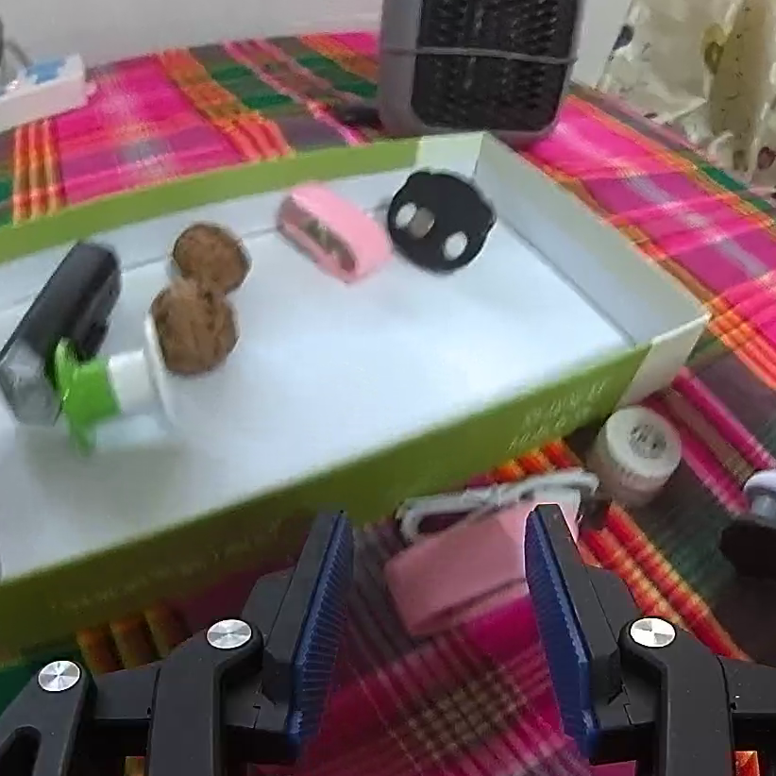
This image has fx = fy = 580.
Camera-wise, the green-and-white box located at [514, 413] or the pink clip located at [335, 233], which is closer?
green-and-white box
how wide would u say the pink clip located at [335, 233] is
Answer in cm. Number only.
2.8
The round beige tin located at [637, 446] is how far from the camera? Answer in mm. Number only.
168
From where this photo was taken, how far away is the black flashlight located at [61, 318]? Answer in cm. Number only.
15.2
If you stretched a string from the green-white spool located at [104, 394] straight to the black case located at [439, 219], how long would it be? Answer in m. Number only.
0.145
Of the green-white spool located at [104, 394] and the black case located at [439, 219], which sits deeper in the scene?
black case
